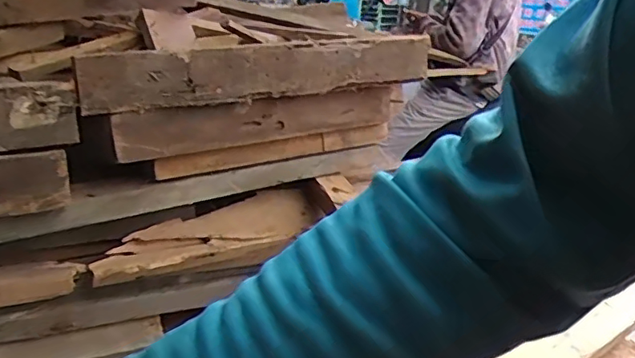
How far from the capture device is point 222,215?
3.235ft

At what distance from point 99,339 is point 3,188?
30.0 centimetres

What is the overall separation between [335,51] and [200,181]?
31.1 cm

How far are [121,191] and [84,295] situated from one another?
17.4 centimetres

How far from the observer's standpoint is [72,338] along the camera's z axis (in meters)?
0.882

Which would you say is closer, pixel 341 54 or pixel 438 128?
pixel 341 54

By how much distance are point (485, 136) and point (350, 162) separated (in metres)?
0.842

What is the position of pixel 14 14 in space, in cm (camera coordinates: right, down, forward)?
(-46.1, -24.9, 86.8)

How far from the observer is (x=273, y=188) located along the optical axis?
3.398ft

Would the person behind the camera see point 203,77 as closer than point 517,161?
No

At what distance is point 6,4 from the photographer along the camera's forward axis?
84.2 cm

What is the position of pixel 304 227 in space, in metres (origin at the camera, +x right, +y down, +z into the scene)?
(-0.025, 0.090, 1.060)

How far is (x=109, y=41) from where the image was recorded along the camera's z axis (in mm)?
941

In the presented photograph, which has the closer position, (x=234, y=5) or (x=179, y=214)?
(x=179, y=214)

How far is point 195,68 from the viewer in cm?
84.6

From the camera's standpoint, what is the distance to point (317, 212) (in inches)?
42.76

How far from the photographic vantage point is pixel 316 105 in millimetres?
979

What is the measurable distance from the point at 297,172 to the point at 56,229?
40.9cm

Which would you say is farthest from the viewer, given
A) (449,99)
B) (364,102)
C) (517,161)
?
(449,99)

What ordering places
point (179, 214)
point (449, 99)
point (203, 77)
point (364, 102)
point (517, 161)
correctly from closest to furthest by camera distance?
point (517, 161) < point (203, 77) < point (179, 214) < point (364, 102) < point (449, 99)

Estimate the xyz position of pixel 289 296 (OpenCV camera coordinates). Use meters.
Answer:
(-0.012, 0.051, 0.246)

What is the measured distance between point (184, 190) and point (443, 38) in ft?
5.598

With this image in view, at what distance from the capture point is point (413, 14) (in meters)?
2.685
